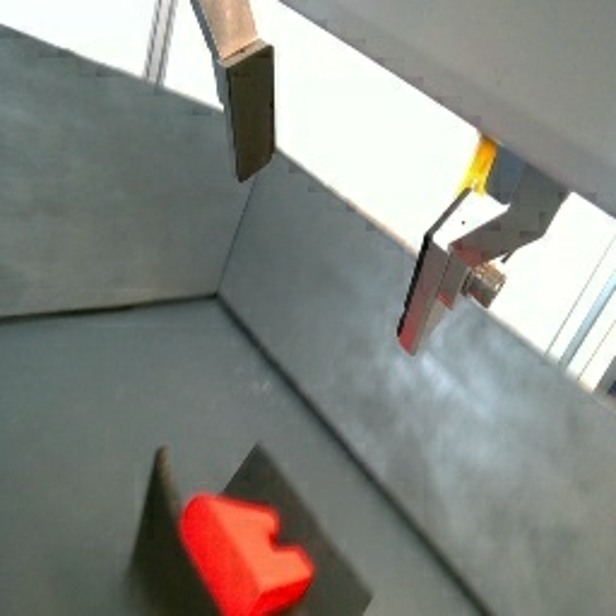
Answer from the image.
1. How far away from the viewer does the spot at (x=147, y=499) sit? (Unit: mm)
approximately 219 mm
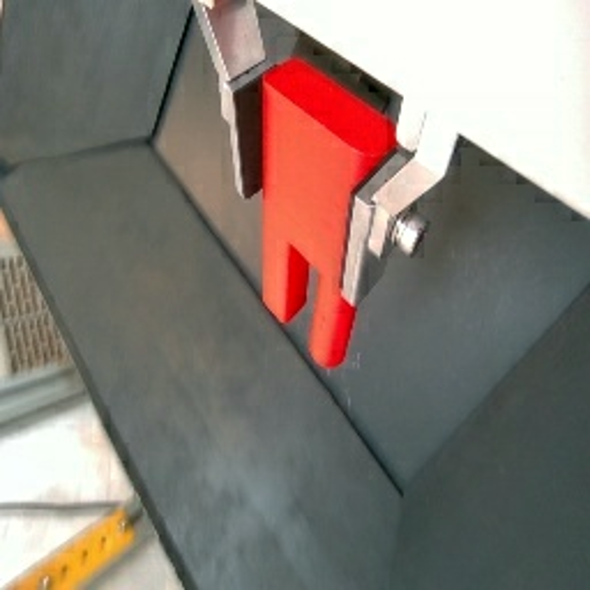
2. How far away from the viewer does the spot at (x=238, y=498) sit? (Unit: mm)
approximately 375 mm
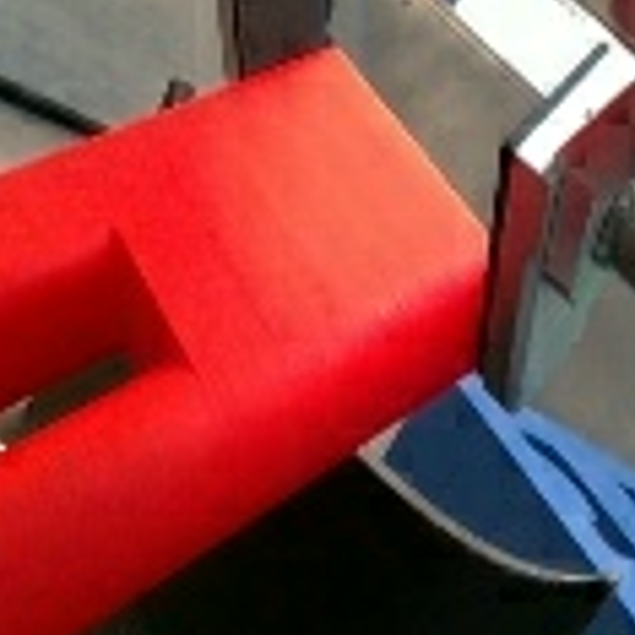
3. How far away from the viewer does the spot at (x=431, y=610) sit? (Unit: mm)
approximately 146 mm
